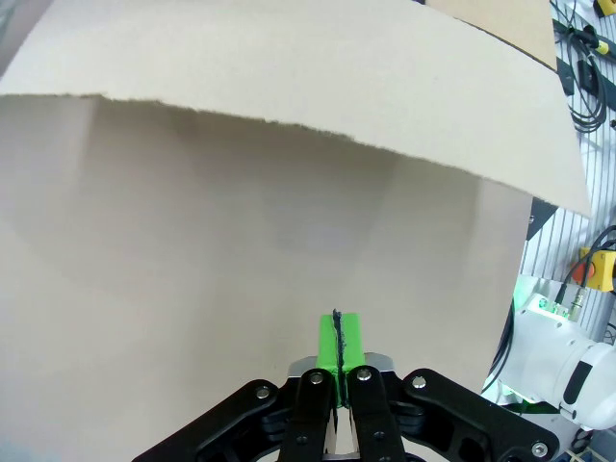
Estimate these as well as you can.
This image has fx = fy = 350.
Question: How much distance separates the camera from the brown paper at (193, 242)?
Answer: about 274 mm

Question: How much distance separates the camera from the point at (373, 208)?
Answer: about 296 mm

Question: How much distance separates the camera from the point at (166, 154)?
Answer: about 263 mm

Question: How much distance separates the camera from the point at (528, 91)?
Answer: about 179 mm

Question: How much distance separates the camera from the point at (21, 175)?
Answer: about 240 mm

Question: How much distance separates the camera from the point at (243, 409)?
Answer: about 93 mm

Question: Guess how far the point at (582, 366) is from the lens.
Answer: about 325 mm

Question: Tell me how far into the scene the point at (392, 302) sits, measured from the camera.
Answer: about 308 mm

